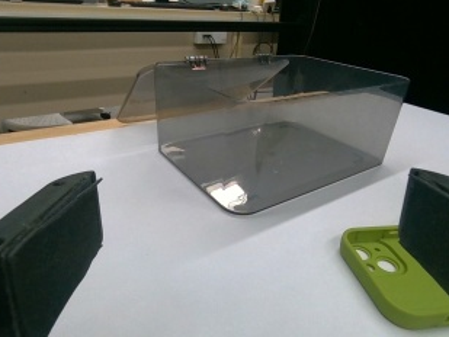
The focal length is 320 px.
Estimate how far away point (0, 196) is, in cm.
26.7
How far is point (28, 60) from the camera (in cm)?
121.0
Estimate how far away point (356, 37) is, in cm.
146.9
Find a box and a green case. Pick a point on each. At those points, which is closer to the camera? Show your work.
Box: pixel (275, 122), depth ≈ 23.2 cm
Green case: pixel (411, 301), depth ≈ 18.7 cm
Depths: 18.7 < 23.2
Answer: green case
